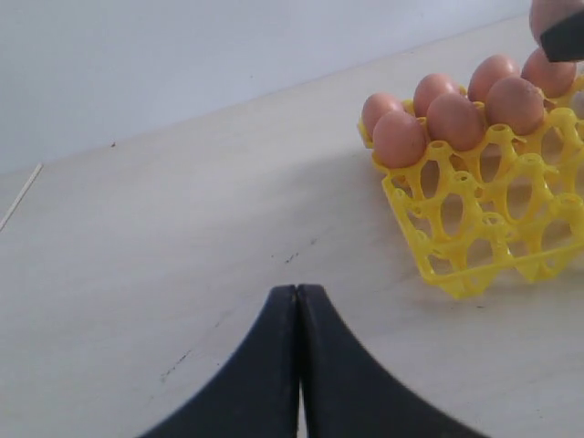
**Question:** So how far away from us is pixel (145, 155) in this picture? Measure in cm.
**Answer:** Around 61.5cm.

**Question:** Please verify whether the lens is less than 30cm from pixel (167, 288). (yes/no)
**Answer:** No.

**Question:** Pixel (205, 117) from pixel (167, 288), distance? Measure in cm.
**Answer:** It comes to 34.6cm.

